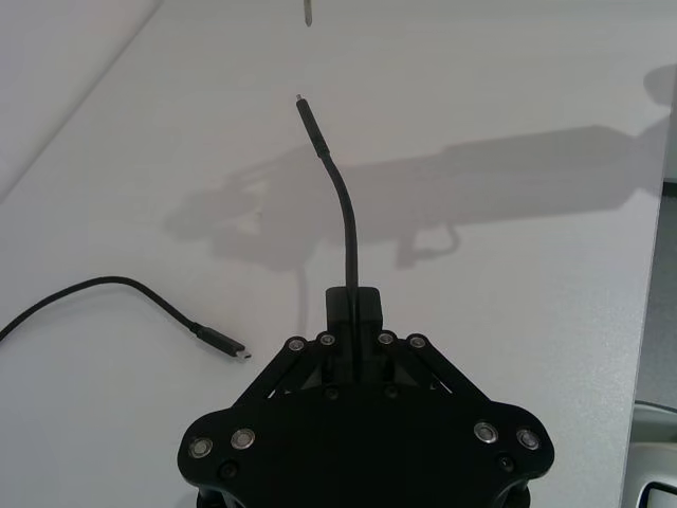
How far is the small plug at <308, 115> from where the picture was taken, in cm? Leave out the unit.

34.0

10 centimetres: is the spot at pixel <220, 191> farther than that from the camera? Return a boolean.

true

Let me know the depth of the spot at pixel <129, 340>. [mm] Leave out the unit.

263

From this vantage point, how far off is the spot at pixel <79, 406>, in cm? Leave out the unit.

24.7

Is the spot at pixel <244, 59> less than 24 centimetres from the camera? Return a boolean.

false

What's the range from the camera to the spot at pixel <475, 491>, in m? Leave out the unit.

0.085

